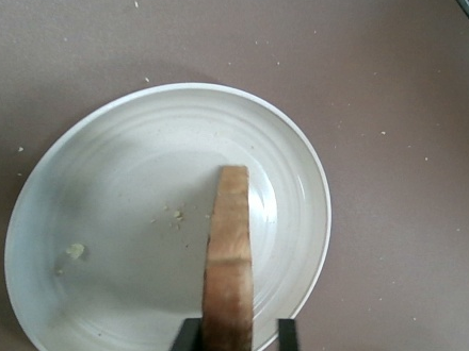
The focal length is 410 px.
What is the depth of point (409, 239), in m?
0.388
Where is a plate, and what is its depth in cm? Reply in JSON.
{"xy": [109, 224], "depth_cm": 24.3}
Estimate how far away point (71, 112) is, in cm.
22.5
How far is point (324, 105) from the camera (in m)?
0.303
